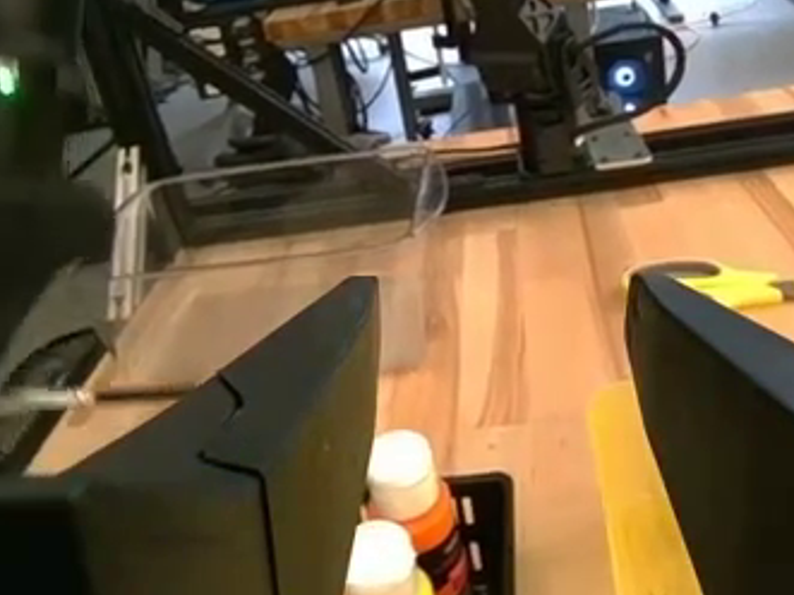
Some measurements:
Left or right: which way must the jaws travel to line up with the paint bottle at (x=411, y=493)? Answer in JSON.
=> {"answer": "left"}
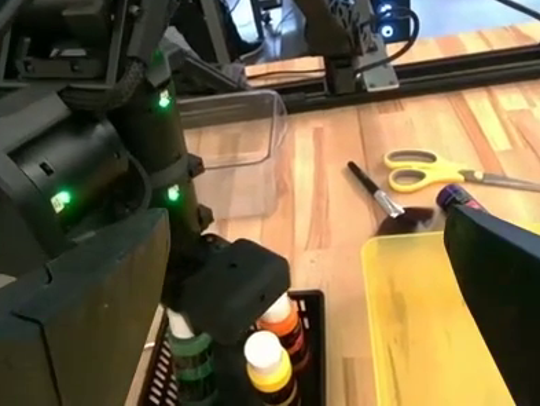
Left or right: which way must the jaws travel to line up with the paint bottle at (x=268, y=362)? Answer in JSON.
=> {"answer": "left"}
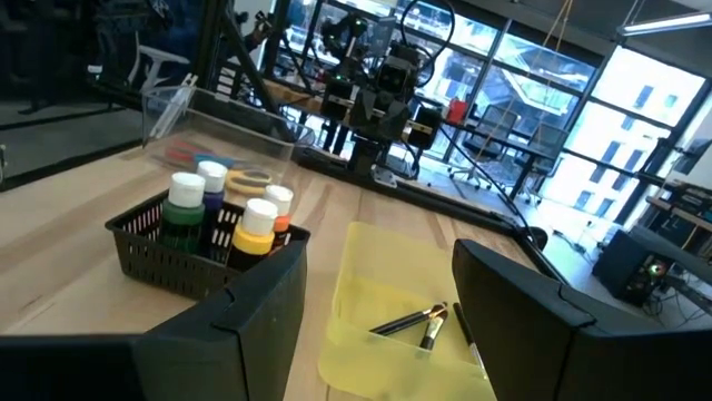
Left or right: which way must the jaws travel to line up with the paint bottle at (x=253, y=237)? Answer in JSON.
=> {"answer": "left"}
